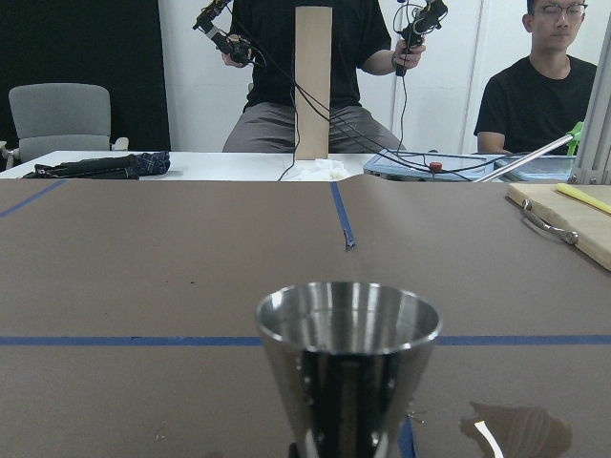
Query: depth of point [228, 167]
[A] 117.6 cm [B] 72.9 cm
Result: A
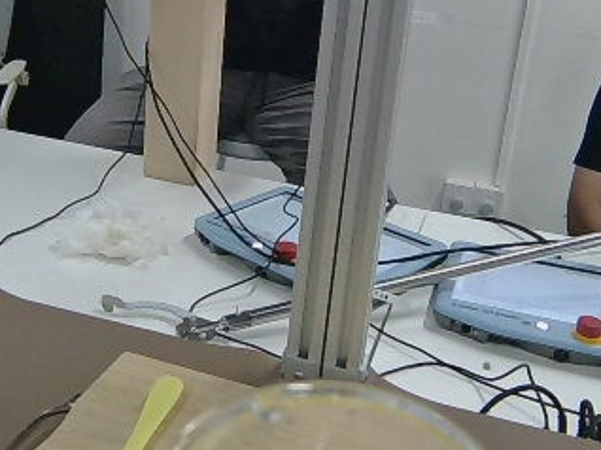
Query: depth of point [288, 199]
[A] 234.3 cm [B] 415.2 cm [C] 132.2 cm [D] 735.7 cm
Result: C
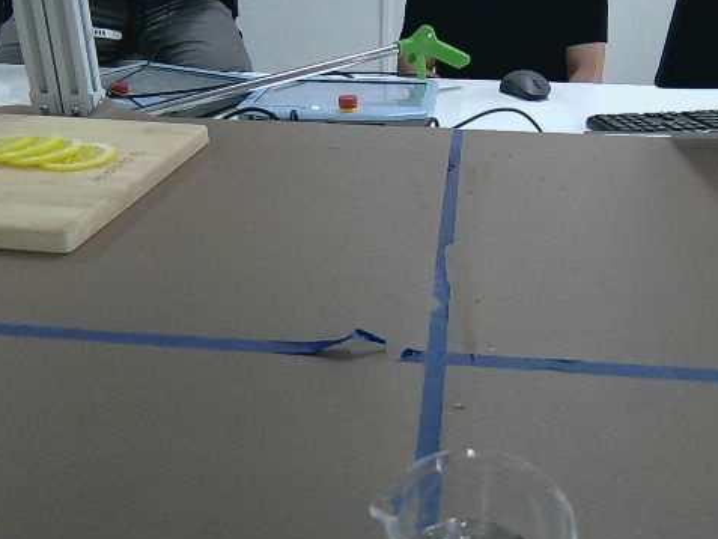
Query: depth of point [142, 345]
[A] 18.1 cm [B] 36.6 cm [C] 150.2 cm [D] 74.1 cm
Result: B
